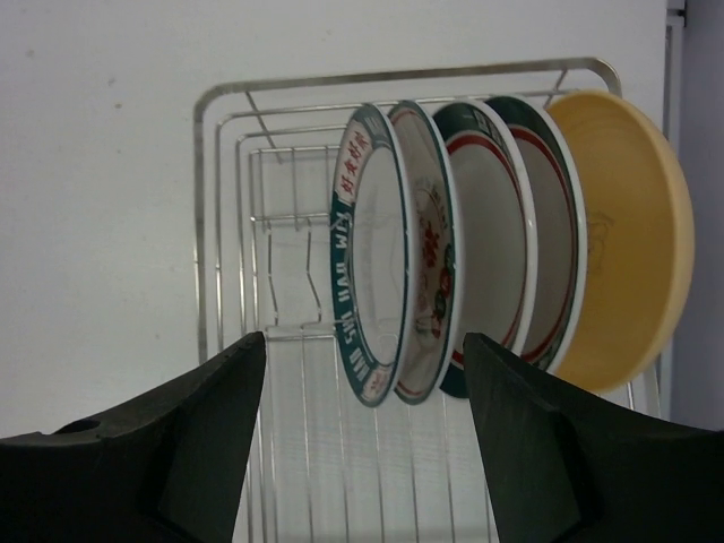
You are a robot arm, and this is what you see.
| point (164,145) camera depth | 434 mm |
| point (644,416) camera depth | 78 mm |
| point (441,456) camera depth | 396 mm |
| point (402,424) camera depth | 399 mm |
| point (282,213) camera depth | 424 mm |
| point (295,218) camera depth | 422 mm |
